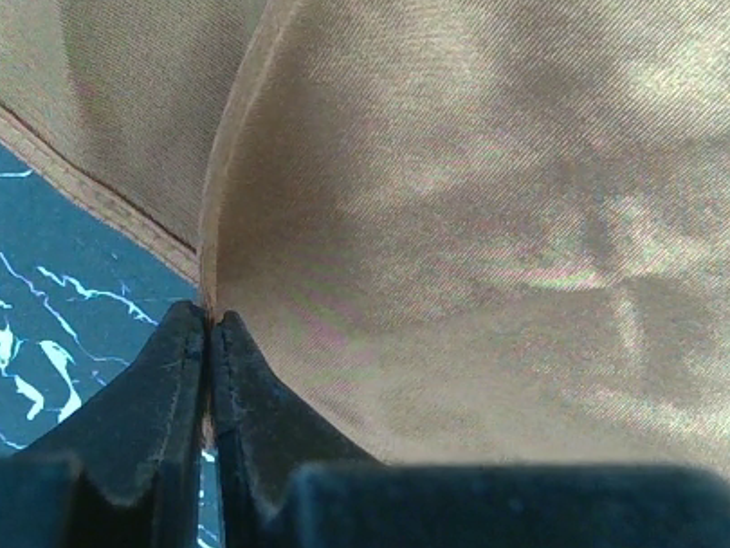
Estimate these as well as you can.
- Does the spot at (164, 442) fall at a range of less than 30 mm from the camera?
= no
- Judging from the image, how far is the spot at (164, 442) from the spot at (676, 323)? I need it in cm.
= 10.8
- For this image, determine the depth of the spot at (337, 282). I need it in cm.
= 15.5
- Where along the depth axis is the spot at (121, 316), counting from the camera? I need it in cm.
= 16.6
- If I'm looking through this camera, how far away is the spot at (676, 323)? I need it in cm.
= 15.6
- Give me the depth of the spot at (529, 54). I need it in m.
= 0.130
